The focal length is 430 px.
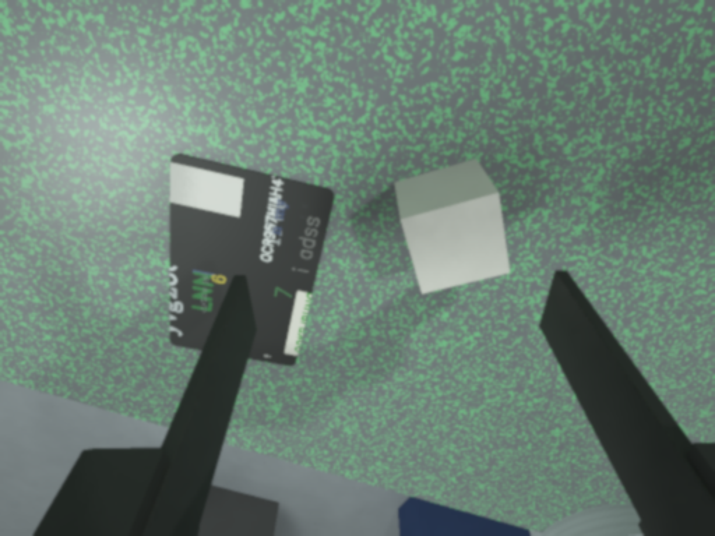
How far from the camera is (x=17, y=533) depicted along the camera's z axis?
1552 mm

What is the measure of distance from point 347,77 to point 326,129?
16 millimetres

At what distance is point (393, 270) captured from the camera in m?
0.160

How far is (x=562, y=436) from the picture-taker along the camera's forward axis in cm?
21.4

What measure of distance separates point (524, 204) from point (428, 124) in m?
0.044

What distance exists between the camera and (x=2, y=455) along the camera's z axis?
1284 mm

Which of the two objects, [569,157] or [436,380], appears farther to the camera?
[436,380]

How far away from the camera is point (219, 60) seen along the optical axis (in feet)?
0.398

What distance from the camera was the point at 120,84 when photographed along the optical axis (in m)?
0.125

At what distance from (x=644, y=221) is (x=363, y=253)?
0.098 metres

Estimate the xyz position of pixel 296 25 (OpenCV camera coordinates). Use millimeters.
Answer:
(-17, -66, 116)

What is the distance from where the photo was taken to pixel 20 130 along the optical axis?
0.133m

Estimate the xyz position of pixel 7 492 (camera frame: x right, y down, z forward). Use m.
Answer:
(-1.148, 0.736, 1.396)

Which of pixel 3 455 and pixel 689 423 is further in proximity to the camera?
pixel 3 455

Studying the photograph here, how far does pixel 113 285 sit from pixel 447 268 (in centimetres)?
12.8

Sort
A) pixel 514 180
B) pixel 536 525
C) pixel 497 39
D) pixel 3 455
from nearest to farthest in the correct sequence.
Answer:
pixel 497 39, pixel 514 180, pixel 536 525, pixel 3 455

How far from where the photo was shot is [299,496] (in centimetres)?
139.3
